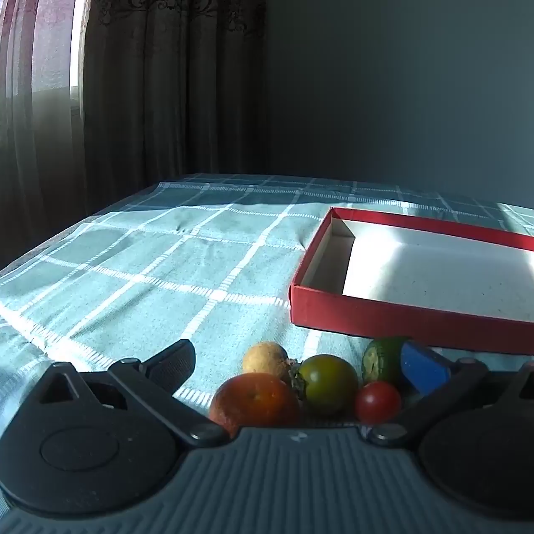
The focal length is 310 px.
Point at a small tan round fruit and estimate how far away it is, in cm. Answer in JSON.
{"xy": [265, 357], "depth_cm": 16.3}
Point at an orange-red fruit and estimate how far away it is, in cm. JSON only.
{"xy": [255, 401], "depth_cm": 12.9}
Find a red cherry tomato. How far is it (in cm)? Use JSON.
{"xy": [377, 402], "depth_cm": 13.9}
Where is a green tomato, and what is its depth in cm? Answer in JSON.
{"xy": [328, 384], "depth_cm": 14.8}
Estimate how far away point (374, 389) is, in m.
0.144
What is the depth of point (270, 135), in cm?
126.9
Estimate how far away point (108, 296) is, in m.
0.240
